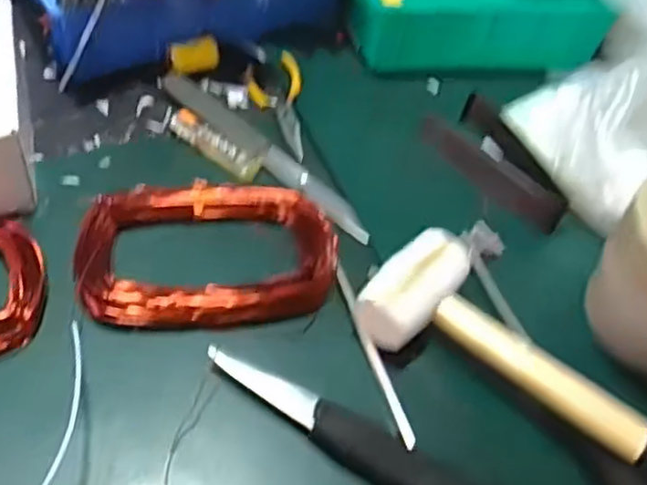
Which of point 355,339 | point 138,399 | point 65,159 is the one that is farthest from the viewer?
point 65,159

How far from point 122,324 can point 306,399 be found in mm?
129

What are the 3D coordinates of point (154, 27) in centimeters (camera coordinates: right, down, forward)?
(-16.0, -20.2, 60.6)

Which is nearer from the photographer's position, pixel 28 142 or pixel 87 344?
pixel 87 344

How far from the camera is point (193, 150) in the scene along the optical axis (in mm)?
554

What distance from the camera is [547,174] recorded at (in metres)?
0.564

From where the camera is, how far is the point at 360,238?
0.525 m

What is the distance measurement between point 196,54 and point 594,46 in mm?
384

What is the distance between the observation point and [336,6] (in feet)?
2.139

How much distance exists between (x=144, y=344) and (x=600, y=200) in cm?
35.2

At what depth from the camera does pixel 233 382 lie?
0.425 meters

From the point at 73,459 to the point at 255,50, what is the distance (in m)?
0.414

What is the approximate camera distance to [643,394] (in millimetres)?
479

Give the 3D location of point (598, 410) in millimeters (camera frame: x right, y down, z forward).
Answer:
(155, 96, 429)

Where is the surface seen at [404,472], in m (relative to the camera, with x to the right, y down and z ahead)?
(0.043, 0.132, 0.413)

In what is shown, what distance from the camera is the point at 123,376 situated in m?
0.418

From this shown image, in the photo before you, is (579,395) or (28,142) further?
(28,142)

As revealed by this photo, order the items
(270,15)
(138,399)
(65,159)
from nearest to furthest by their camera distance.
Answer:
1. (138,399)
2. (65,159)
3. (270,15)

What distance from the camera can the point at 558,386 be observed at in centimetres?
44.3

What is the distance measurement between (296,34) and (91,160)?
248 mm

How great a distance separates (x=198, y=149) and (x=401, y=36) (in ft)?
0.745

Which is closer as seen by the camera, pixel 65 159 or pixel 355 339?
pixel 355 339

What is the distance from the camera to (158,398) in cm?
41.5
